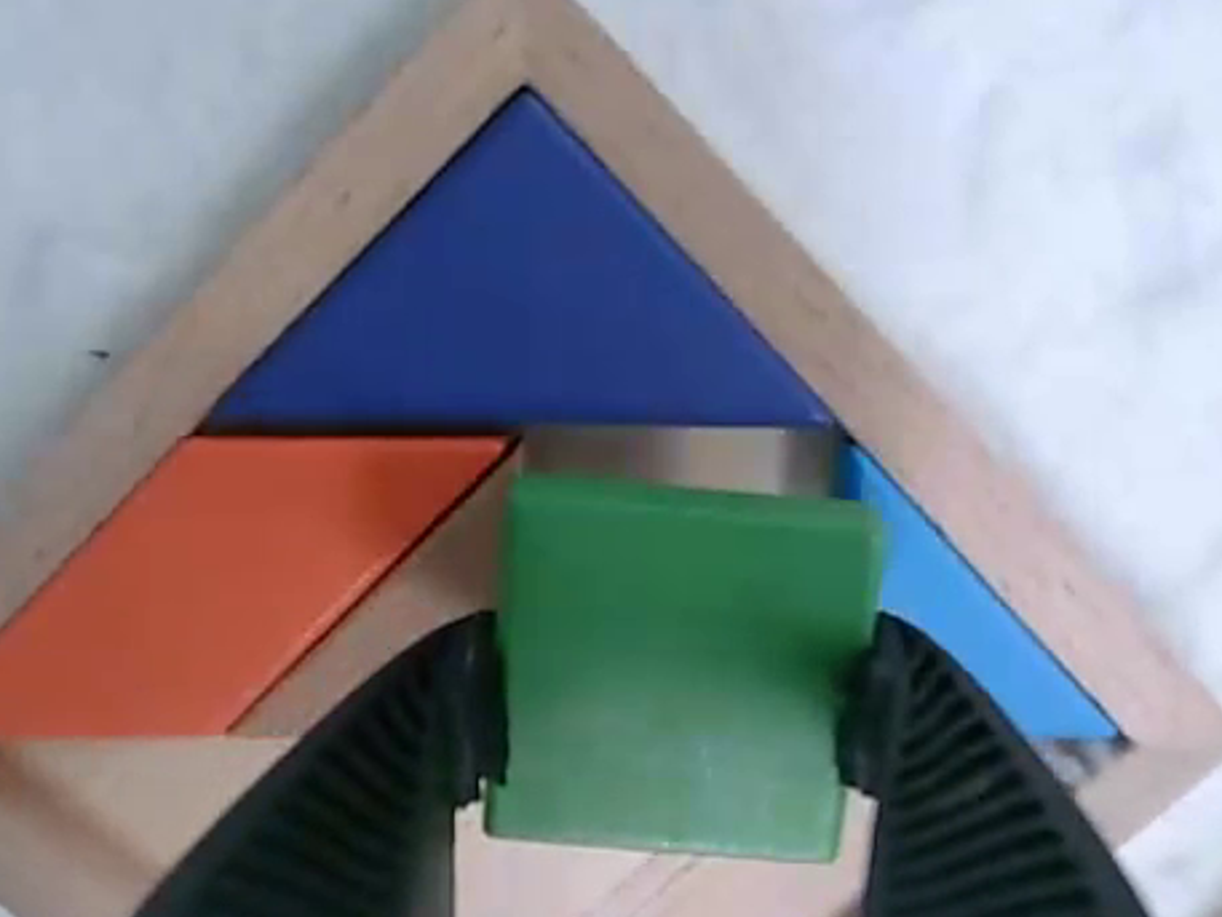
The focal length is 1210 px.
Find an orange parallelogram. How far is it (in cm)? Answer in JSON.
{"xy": [217, 573], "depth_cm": 14.2}
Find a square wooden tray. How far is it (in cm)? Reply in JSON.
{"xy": [367, 132], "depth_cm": 13.4}
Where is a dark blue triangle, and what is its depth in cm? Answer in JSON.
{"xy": [520, 279], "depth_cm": 13.7}
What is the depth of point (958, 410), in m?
0.15
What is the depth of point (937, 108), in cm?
14.7
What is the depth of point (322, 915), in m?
0.09
